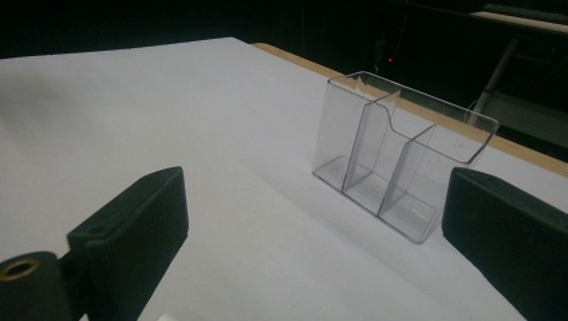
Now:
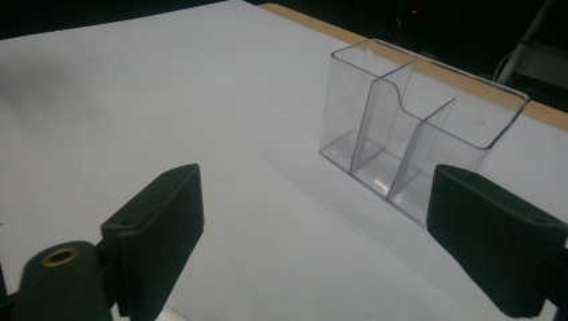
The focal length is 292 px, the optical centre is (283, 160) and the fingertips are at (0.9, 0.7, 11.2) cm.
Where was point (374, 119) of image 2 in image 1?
[365, 140]
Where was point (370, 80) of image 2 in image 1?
[363, 104]
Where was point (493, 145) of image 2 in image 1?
[472, 160]
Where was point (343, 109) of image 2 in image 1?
[337, 131]
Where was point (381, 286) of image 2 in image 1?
[376, 296]
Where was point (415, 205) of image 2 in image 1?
[404, 221]
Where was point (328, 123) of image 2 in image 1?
[322, 145]
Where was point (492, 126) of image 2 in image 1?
[469, 148]
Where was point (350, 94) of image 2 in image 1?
[344, 117]
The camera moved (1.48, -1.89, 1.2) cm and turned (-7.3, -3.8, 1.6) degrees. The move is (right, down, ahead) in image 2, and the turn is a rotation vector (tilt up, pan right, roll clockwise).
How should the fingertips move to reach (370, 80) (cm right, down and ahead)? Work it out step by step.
Match in image 1: (363, 104)
Lens distortion: small
Corrected for the turn = (363, 104) rotated by (7.3, 3.8, -1.6) degrees = (385, 60)
Shift in y = 60 − 80 = -20 px
Pixels from centre = 60 − 160 = -100 px
Depth = (focal length × move down − pixels from centre × move ahead) / shift = (292 × (-1.89) − (-100) × 1.2) / (-20) = (-551.88 − (-120)) / (-20) = -431.88 / (-20) = 21.6 cm
Right of the camera = (x − centre x) × depth / focal length = (370 − 283) × 21.6 / 292 = 6.4 cm
Down from the camera = (y − centre y) × depth / focal length = (80 − 160) × 21.6 / 292 = -5.9 cm
From the fingertips = (right, down, depth) − fingertips = (6.4, -5.9, 21.6) − (0.9, 0.7, 11.2) = (5.5, -6.6, 10.4) cm
If I closed now, would that point be between the fingertips? no
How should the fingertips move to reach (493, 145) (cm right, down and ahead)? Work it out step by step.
Match in image 1: (472, 160)
Lens distortion: small
Corrected for the turn = (472, 160) rotated by (7.3, 3.8, -1.6) degrees = (502, 116)
Shift in y = 116 − 145 = -29 px
Pixels from centre = 116 − 160 = -44 px
Depth = (focal length × move down − pixels from centre × move ahead) / shift = (292 × (-1.89) − (-44) × 1.2) / (-29) = (-551.88 − (-52.8)) / (-29) = -499.08 / (-29) = 17.2 cm
Right of the camera = (x − centre x) × depth / focal length = (493 − 283) × 17.2 / 292 = 12.4 cm
Down from the camera = (y − centre y) × depth / focal length = (145 − 160) × 17.2 / 292 = -0.9 cm
From the fingertips = (right, down, depth) − fingertips = (12.4, -0.9, 17.2) − (0.9, 0.7, 11.2) = (11.5, -1.6, 6.0) cm
If I closed now, would that point be between the fingertips? no
